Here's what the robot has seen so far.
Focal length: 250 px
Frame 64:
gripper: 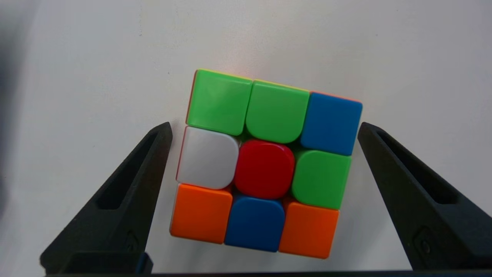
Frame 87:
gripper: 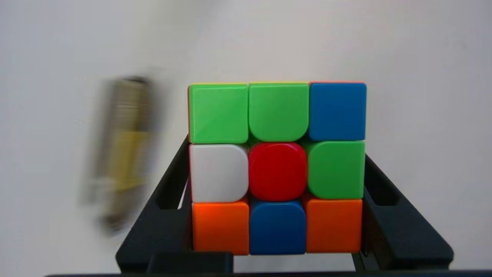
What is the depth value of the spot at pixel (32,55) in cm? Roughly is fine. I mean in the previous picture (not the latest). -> 13 cm
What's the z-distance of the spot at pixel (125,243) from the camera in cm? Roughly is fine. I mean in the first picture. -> 7 cm
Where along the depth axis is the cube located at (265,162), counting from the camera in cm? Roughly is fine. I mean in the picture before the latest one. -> 8 cm
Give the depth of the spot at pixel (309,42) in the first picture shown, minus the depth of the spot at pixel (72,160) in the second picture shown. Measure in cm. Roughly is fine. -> -9 cm
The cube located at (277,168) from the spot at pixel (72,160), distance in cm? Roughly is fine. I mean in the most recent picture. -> 22 cm
